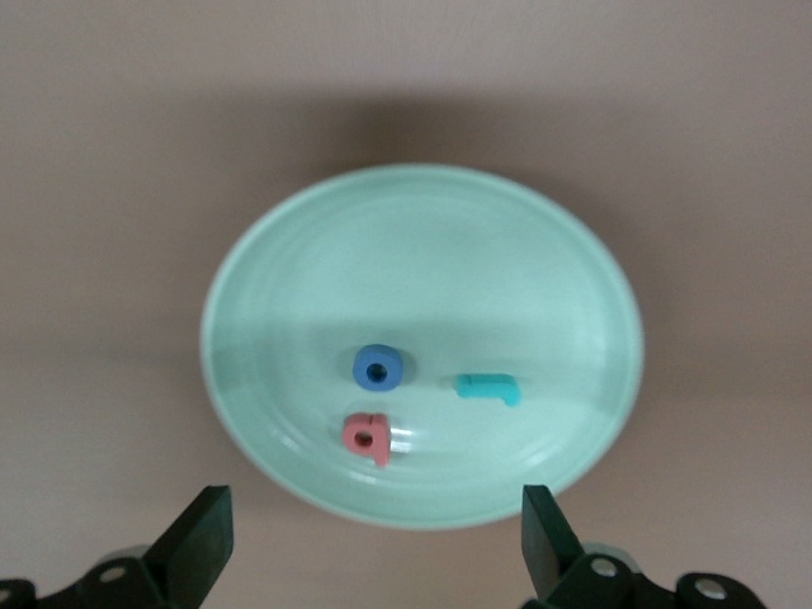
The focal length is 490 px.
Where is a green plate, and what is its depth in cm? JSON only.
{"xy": [419, 254], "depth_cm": 22.3}
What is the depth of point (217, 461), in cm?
29.8
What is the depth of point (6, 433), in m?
0.29
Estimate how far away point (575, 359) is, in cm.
24.1
